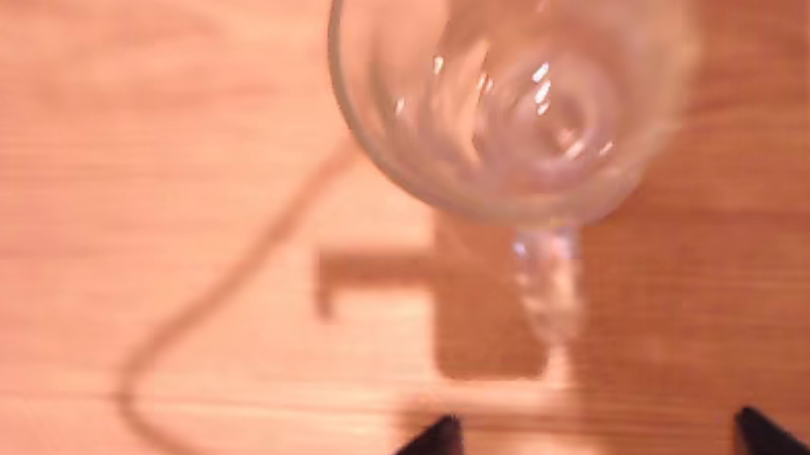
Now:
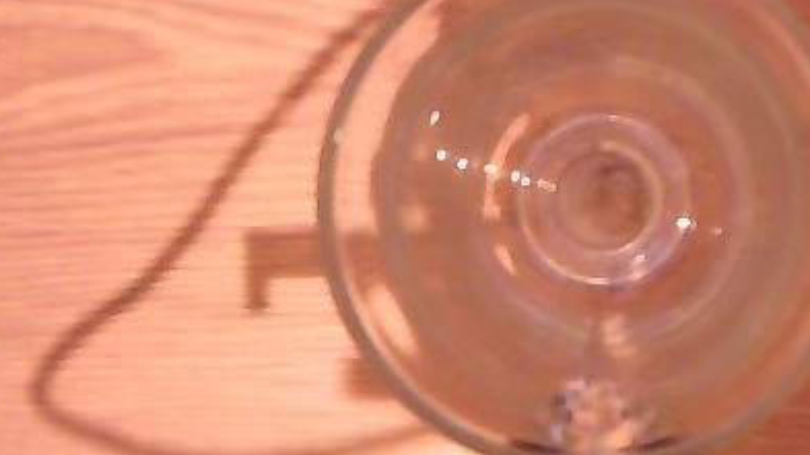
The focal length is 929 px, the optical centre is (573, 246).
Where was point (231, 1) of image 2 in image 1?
out of view
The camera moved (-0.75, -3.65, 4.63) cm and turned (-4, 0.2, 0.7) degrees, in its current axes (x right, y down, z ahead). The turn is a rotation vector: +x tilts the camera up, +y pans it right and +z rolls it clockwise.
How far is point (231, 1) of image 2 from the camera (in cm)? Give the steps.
In image 1: out of view, so can't triangulate
Estimated depth ≈ 22.2 cm
